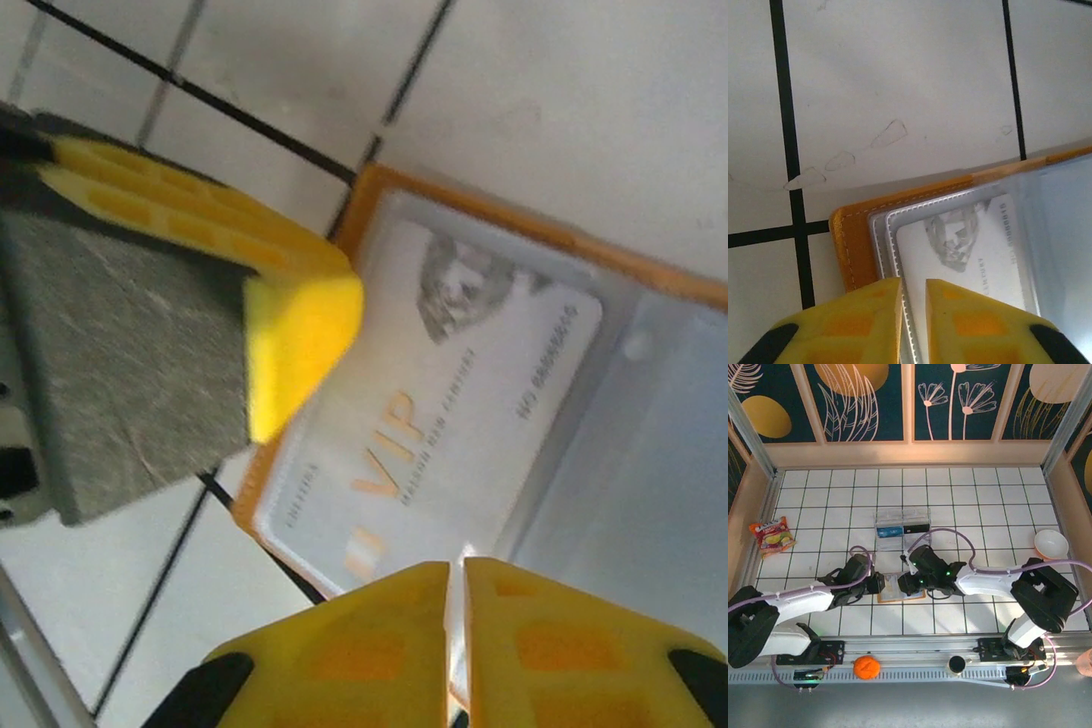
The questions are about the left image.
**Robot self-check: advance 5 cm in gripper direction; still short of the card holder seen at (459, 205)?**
yes

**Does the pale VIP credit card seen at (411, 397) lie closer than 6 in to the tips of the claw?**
yes

